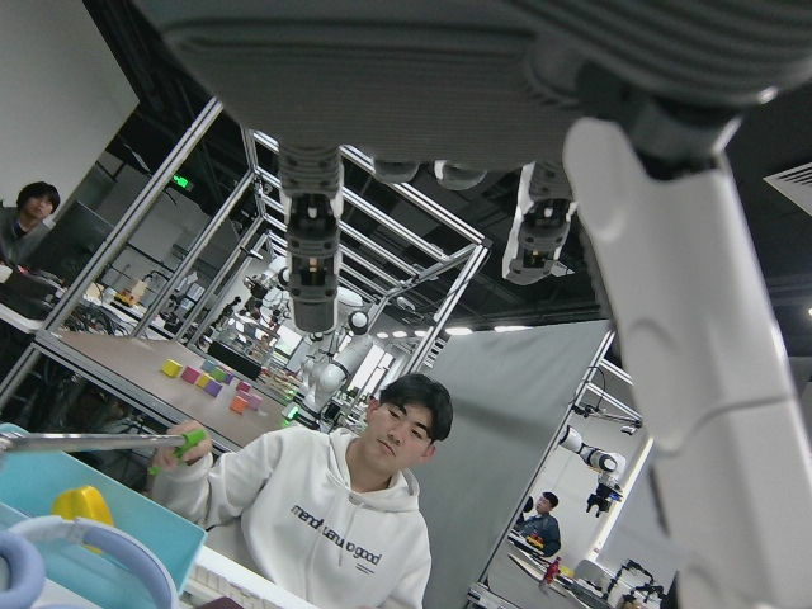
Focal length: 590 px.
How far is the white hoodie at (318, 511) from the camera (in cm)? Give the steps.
Actual size: about 57.9 cm
Endpoints: (223, 454), (428, 577)
Size in the image = sqrt((428 - 223)^2 + (577 - 454)^2) = 239 px
Depth = focal length * actual size / size in the image = 590 * 57.9 / 239 = 142.9 cm
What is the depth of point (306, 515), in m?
1.35
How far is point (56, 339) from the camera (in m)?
2.01
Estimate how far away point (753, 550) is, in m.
0.07
